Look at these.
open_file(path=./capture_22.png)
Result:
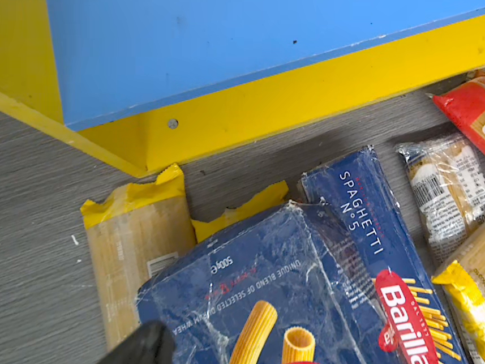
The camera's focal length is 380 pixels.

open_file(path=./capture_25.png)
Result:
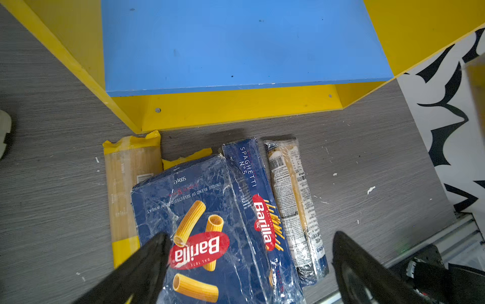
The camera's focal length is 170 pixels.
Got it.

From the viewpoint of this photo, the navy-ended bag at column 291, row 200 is 34.2 cm away.
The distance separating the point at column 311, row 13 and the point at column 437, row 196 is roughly 60.8 cm.
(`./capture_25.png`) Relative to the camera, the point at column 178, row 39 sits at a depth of 23.0 cm.
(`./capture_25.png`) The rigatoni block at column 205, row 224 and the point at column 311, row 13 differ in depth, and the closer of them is the rigatoni block at column 205, row 224.
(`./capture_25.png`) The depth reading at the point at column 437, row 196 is 50.2 cm.
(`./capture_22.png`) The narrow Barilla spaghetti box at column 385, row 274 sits 29.4 cm from the camera.
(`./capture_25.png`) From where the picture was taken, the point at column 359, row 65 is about 32.4 cm away.
